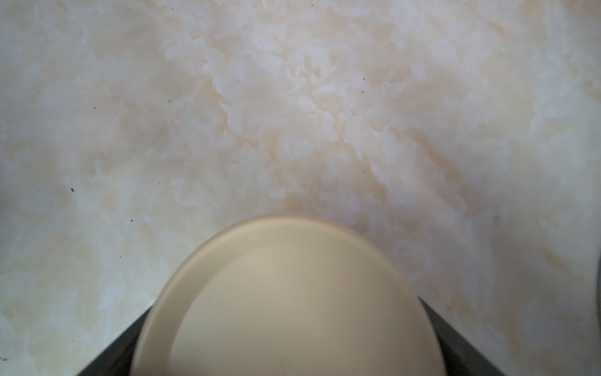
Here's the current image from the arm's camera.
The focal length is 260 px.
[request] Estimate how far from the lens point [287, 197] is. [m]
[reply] About 0.189 m from the camera.
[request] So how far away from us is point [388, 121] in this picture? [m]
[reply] 0.205 m or so.
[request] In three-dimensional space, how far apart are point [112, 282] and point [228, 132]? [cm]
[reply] I get 12.6 cm.
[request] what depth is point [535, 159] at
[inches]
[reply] Approximately 7.9 in.
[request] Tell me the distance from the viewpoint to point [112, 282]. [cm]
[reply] Estimated at 17.5 cm.
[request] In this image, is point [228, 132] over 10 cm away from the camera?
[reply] Yes
